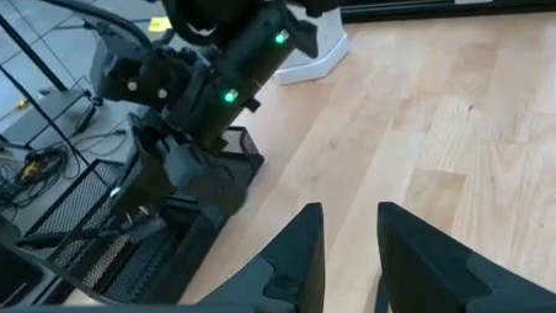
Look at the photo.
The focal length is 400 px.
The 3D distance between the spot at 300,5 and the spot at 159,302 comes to 28 centimeters.
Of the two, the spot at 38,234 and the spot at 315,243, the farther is the spot at 38,234.
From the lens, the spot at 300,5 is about 30 centimeters away.
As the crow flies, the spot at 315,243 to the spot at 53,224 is 36 centimeters.
